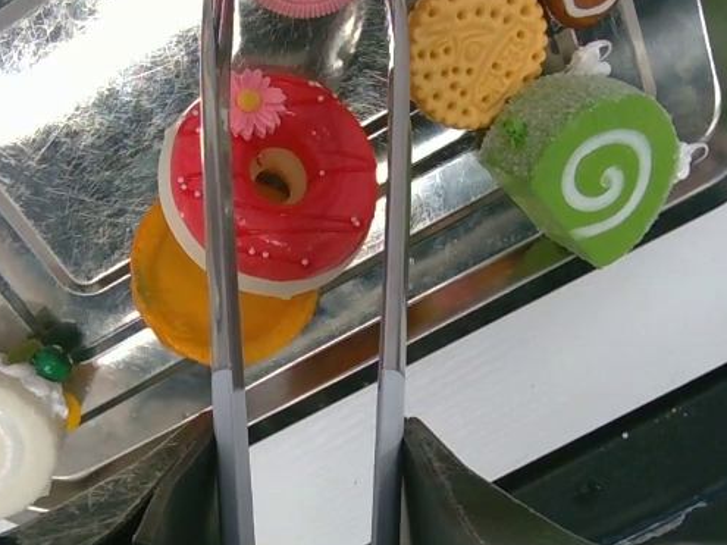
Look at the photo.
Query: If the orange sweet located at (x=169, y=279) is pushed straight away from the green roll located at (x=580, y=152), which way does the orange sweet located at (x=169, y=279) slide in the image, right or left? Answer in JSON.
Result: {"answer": "left"}
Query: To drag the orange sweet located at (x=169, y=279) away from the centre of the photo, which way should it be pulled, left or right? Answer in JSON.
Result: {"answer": "left"}
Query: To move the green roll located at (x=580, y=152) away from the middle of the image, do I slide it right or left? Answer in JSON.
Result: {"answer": "right"}
